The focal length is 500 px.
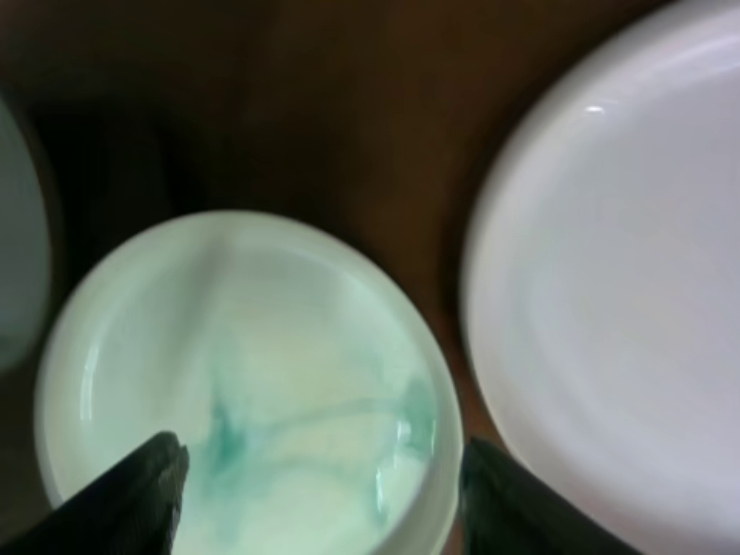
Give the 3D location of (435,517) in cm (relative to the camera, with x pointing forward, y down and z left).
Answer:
(21.5, 10.2, -2.7)

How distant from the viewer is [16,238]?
0.282 meters

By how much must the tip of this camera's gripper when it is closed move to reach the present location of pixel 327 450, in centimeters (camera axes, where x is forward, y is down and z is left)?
(13.4, 4.5, 1.0)

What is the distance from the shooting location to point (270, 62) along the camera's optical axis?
224mm

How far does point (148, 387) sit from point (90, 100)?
15.9cm

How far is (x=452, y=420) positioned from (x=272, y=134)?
0.485ft

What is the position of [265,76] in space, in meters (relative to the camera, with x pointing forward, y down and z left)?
(0.226, -0.093, 0.048)

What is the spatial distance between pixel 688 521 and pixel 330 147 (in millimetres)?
195

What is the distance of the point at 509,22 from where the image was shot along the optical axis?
7.64 inches

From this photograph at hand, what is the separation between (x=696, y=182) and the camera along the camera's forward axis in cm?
18.0

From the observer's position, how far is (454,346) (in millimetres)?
208

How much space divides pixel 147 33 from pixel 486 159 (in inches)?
7.18

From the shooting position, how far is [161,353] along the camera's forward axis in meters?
0.242

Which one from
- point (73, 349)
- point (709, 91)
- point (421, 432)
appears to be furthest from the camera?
point (73, 349)

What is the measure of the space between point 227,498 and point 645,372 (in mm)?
194

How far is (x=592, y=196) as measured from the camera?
18.9cm

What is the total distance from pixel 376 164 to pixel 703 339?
13.4cm

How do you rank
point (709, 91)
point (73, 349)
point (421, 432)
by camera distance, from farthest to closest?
1. point (73, 349)
2. point (421, 432)
3. point (709, 91)

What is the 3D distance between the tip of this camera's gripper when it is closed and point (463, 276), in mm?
125

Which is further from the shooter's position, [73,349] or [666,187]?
[73,349]

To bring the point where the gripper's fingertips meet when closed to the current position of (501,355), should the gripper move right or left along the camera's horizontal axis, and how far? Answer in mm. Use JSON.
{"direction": "right", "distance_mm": 61}

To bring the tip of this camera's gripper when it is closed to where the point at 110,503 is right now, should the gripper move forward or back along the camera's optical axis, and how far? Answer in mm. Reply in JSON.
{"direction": "back", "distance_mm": 32}

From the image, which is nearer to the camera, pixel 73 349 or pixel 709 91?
pixel 709 91

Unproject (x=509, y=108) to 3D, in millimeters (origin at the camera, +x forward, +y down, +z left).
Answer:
(196, -64, -53)

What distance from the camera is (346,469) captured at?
227 mm

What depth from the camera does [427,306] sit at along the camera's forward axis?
8.28 inches

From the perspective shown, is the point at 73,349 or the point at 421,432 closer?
the point at 421,432
